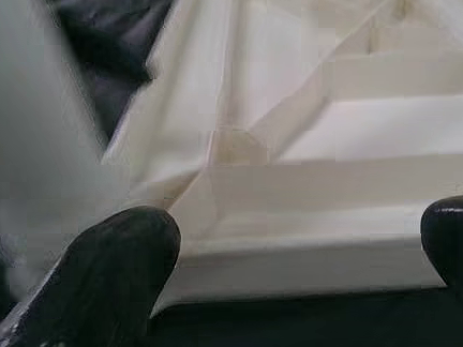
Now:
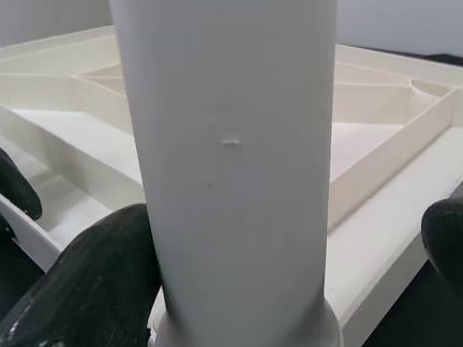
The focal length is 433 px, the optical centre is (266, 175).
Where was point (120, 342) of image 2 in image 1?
on the gripper
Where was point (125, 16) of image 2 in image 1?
moved
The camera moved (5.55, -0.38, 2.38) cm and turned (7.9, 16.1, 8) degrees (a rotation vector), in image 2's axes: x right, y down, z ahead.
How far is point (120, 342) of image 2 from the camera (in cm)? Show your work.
Same point in image 1: it moves with the camera, so can't triangulate
Depth by eye ≈ 6.7 cm
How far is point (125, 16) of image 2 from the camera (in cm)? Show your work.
Same point in image 1: it moved, so can't triangulate
Depth by eye ≈ 6.6 cm
